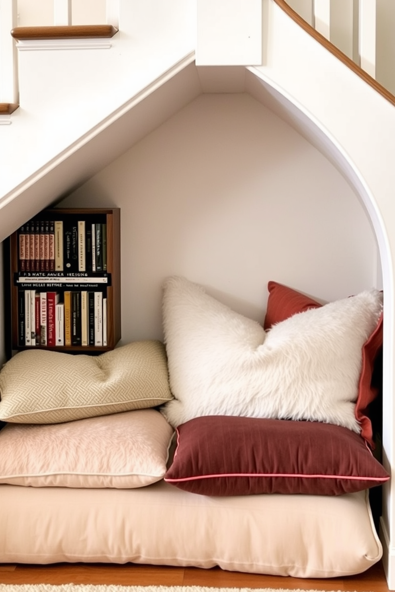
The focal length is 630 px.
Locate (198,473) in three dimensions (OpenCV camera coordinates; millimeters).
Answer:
(3, 533, 1896)

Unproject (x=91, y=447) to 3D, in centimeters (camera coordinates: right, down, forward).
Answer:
(-34, 49, 203)

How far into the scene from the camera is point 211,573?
1.96 metres

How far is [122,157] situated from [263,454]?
1.40 meters

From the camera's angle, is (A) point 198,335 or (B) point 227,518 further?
(A) point 198,335

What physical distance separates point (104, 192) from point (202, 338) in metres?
0.80

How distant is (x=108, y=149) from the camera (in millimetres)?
2361

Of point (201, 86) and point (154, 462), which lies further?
point (201, 86)

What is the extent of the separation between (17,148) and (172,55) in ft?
1.81

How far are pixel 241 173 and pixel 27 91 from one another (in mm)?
1007

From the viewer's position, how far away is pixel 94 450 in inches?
79.3

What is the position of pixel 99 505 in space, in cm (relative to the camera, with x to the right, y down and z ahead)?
(-31, 65, 197)

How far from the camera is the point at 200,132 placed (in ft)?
8.65

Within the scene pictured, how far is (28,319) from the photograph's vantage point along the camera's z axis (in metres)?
2.56

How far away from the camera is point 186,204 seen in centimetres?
267

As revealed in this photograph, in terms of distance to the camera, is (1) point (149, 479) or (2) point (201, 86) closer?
(1) point (149, 479)

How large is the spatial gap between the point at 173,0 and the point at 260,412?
1345 mm

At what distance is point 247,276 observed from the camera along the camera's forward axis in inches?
106

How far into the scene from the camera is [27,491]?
6.57 ft

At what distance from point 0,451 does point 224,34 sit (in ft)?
4.88

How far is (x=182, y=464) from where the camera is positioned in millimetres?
1896
